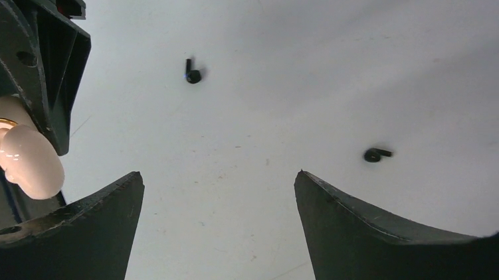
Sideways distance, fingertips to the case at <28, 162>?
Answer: Left 9.6 cm
